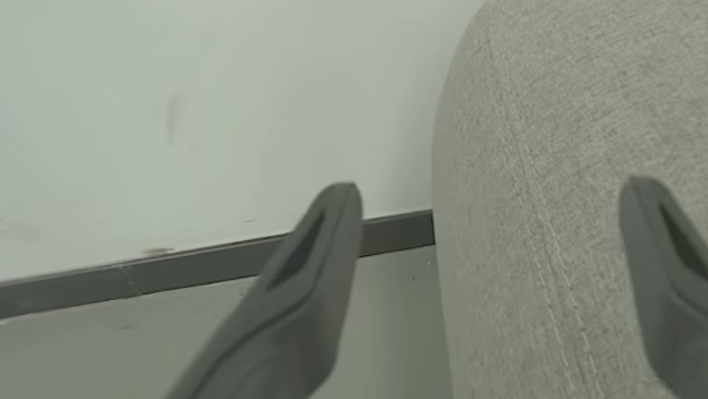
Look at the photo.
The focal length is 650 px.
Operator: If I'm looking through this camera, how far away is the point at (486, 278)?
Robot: 21.2 centimeters
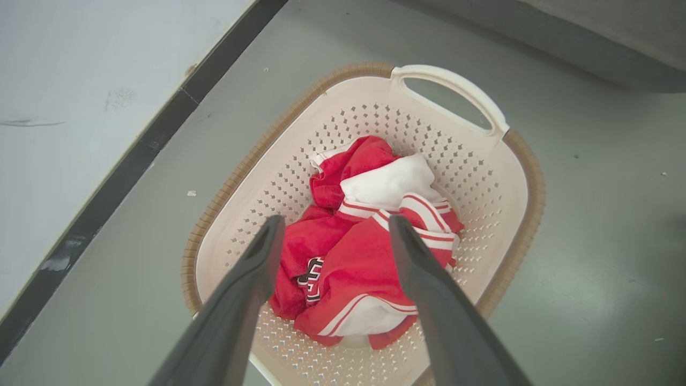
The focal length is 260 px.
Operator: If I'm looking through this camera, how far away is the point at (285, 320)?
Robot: 28.6 centimeters
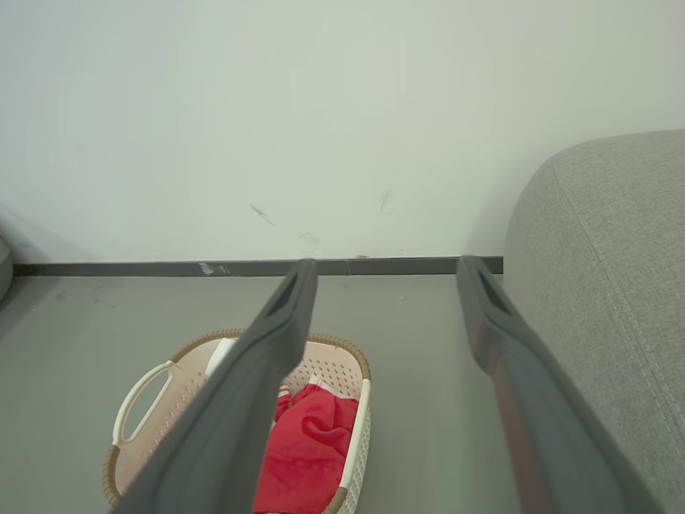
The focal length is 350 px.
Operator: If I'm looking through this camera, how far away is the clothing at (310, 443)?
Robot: 44.2 centimeters
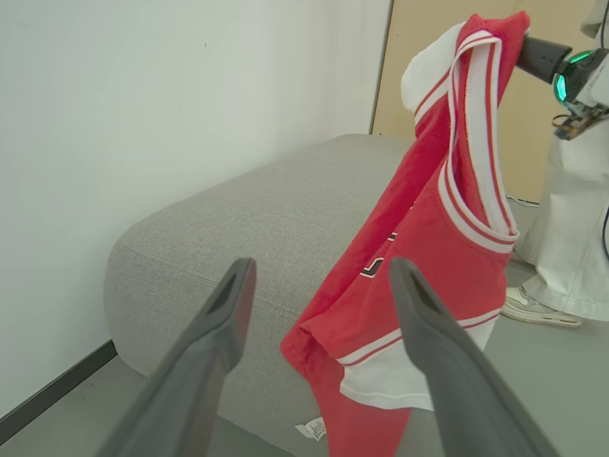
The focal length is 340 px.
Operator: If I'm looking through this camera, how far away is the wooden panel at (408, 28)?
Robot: 126.8 centimeters
